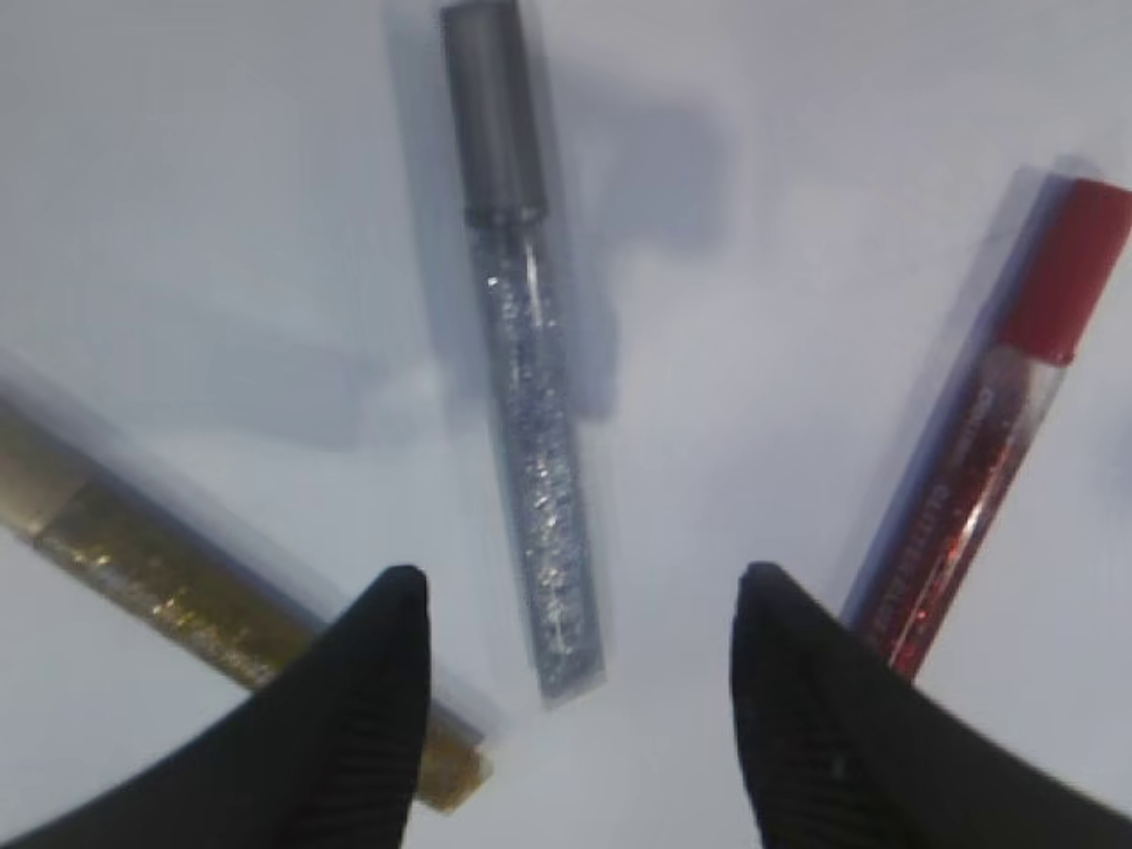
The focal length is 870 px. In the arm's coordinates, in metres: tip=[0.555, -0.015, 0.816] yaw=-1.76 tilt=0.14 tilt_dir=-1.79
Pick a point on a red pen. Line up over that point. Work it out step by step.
Red pen: pixel (991, 441)
Where the gripper would land: (547, 484)
Gap right in the image ≈ 0.088 m
Gap up in the image ≈ 0.004 m
Image right, in the arm's axes = (cos(yaw), sin(yaw)) = (cos(-1.76), sin(-1.76)) = (-0.188, -0.982)
Image up, in the arm's axes = (-sin(yaw), cos(yaw)) = (0.982, -0.188)
Move = gap right * image right + gap up * image up = 0.088 * (-0.188, -0.982) + 0.004 * (0.982, -0.188) = (-0.013, -0.087) m
New position = tip + move = (0.555, -0.015) + (-0.013, -0.087) = (0.542, -0.102) m
Length of the move = sqrt((-0.013)^2 + (-0.087)^2) = 0.088 m
Lined up before the move (within 0.02 m)? 0.088 >= 0.02, so no
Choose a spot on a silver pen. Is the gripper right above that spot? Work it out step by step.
Silver pen: pixel (531, 407)
Where the gripper would land: (547, 484)
Gap right in the image ≈ -0.003 m
Gap up in the image ≈ 0.015 m
Image right, in the arm's axes = (cos(yaw), sin(yaw)) = (cos(-1.76), sin(-1.76)) = (-0.188, -0.982)
Image up, in the arm's axes = (-sin(yaw), cos(yaw)) = (0.982, -0.188)
Move = gap right * image right + gap up * image up = -0.003 * (-0.188, -0.982) + 0.015 * (0.982, -0.188) = (0.015, 0.000) m
New position = tip + move = (0.555, -0.015) + (0.015, 0.000) = (0.570, -0.015) m
Length of the move = sqrt(0.015^2 + 0.000^2) = 0.015 m
Lined up (within 0.02 m)? 0.015 < 0.02, so yes
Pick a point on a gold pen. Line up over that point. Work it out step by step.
Gold pen: pixel (160, 565)
Where the gripper would land: (547, 484)
Gap right in the image ≈ -0.067 m
Gap up in the image ≈ -0.008 m
Image right, in the arm's axes = (cos(yaw), sin(yaw)) = (cos(-1.76), sin(-1.76)) = (-0.188, -0.982)
Image up, in the arm's axes = (-sin(yaw), cos(yaw)) = (0.982, -0.188)
Move = gap right * image right + gap up * image up = -0.067 * (-0.188, -0.982) + (-0.008) * (0.982, -0.188) = (0.005, 0.067) m
New position = tip + move = (0.555, -0.015) + (0.005, 0.067) = (0.560, 0.052) m
Length of the move = sqrt(0.005^2 + 0.067^2) = 0.067 m
Lined up before the move (within 0.02 m)? 0.067 >= 0.02, so no
